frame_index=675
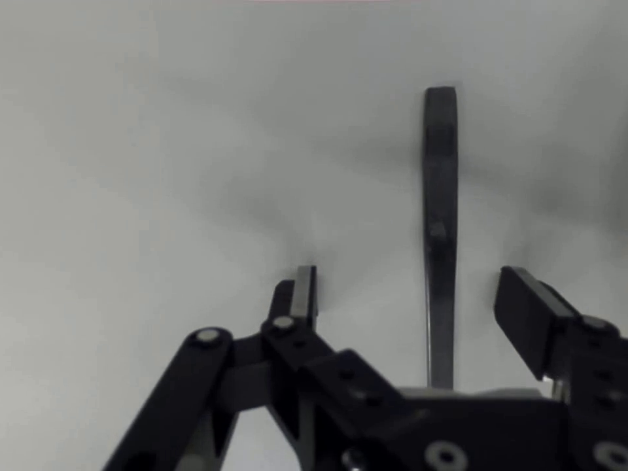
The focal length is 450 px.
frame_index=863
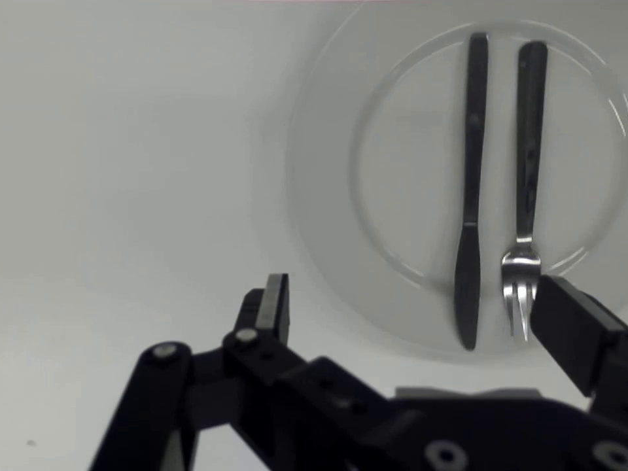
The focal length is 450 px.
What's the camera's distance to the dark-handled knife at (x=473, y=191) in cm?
The dark-handled knife at (x=473, y=191) sits about 29.6 cm away.

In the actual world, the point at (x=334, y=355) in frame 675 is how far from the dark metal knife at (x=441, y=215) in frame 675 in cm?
Estimated: 7.9 cm.

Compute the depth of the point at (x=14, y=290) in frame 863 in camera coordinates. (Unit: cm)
Roughly 36.0 cm from the viewpoint.

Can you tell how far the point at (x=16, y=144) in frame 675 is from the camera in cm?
The point at (x=16, y=144) in frame 675 sits about 15.7 cm away.

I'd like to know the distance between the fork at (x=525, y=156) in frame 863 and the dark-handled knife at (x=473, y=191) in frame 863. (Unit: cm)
They're about 3.9 cm apart.

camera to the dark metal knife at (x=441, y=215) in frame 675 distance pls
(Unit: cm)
Around 15.8 cm.

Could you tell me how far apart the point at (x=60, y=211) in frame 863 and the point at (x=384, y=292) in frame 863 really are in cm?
Looks like 24.8 cm.

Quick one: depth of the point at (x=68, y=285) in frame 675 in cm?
About 16.6 cm.

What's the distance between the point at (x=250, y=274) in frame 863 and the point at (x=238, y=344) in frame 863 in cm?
22.7 cm

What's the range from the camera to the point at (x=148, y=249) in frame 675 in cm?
Looks like 16.3 cm.

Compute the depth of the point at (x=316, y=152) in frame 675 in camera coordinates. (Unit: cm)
That's 15.6 cm.

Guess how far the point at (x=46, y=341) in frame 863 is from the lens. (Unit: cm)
The depth is 37.1 cm.

